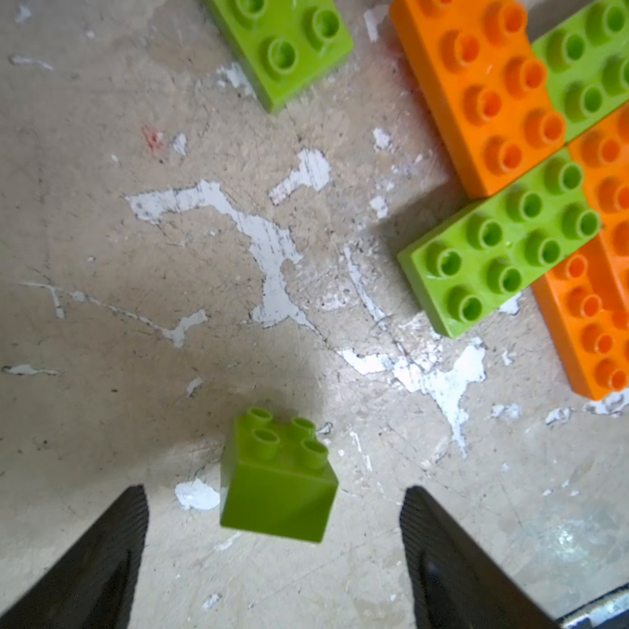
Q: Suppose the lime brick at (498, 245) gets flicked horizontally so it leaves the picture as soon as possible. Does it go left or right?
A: right
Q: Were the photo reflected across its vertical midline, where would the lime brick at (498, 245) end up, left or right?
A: left
